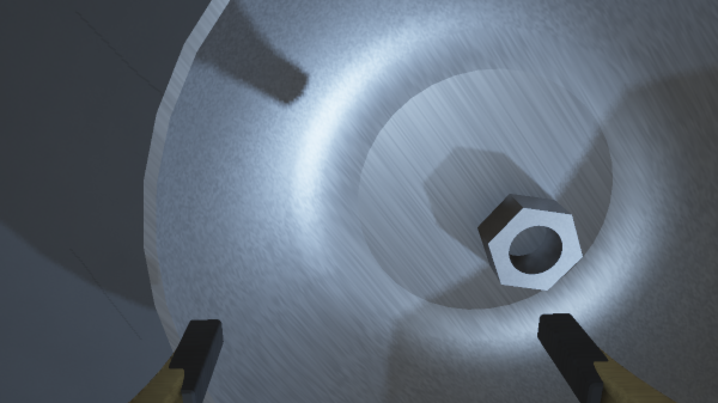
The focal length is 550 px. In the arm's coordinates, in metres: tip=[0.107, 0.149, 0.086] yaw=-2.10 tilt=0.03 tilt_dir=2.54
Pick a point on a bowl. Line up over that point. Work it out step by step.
Bowl: pixel (388, 189)
Where the gripper would land: (367, 239)
Gap right in the image ≈ 0.007 m
Gap up in the image ≈ 0.017 m
Image right, in the arm's axes = (cos(yaw), sin(yaw)) = (cos(-2.10), sin(-2.10)) = (-0.505, -0.863)
Image up, in the arm's axes = (-sin(yaw), cos(yaw)) = (0.863, -0.505)
Move = gap right × image right + gap up × image up = 0.007 × (-0.505, -0.863) + 0.017 × (0.863, -0.505) = (0.011, -0.015) m
New position = tip + move = (0.107, 0.149) + (0.011, -0.015) = (0.118, 0.134) m
Length of the move = √(0.011² + (-0.015)²) = 0.019 m
Lined up to begin with (within 0.02 m)? 0.019 < 0.02, so yes
